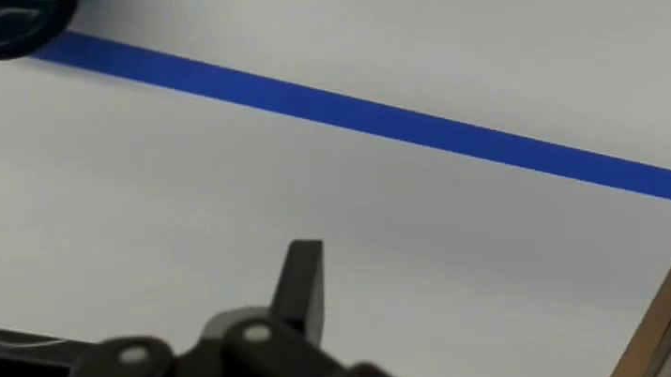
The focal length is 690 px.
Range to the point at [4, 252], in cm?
54.0 cm

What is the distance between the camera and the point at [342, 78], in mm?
468 mm

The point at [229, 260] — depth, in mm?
541 mm

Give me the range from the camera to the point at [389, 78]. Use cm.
46.7 cm

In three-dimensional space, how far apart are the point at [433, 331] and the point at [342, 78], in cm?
23.7 cm

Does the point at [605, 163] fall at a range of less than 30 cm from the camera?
nope

